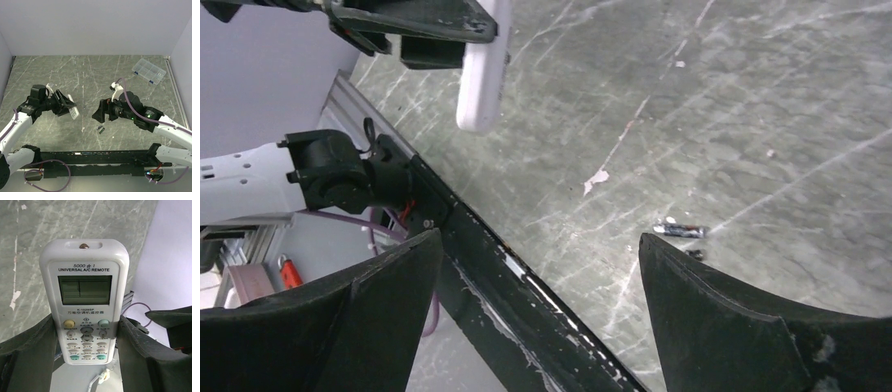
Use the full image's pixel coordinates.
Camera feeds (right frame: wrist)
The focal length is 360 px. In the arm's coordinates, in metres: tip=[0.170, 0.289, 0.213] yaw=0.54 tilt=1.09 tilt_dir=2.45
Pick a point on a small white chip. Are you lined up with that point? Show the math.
Small white chip: pixel (597, 177)
Where the gripper would land if it went straight down: (669, 237)
Error right in the image ≈ -0.069 m
Error up in the image ≈ 0.061 m
Image right, in the arm's axes = (cos(yaw), sin(yaw)) = (cos(0.54), sin(0.54)) = (0.858, 0.514)
Image up, in the arm's axes = (-sin(yaw), cos(yaw)) = (-0.514, 0.858)
Move = error right · image right + error up · image up = -0.069 · (0.858, 0.514) + 0.061 · (-0.514, 0.858) = (-0.091, 0.017) m
New position = tip + move = (0.170, 0.289) + (-0.091, 0.017) = (0.079, 0.306) m
Length of the move = √((-0.091)² + 0.017²) = 0.093 m
Lined up (within 0.02 m)? 0.093 ≥ 0.02, so no
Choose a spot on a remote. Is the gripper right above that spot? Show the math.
Remote: pixel (482, 74)
Where the gripper would land if it went straight down: (669, 237)
Error right in the image ≈ -0.056 m
Error up in the image ≈ 0.097 m
Image right, in the arm's axes = (cos(yaw), sin(yaw)) = (cos(0.54), sin(0.54)) = (0.858, 0.514)
Image up, in the arm's axes = (-sin(yaw), cos(yaw)) = (-0.514, 0.858)
Move = error right · image right + error up · image up = -0.056 · (0.858, 0.514) + 0.097 · (-0.514, 0.858) = (-0.098, 0.054) m
New position = tip + move = (0.170, 0.289) + (-0.098, 0.054) = (0.072, 0.343) m
Length of the move = √((-0.098)² + 0.054²) = 0.112 m
Lined up (within 0.02 m)? 0.112 ≥ 0.02, so no
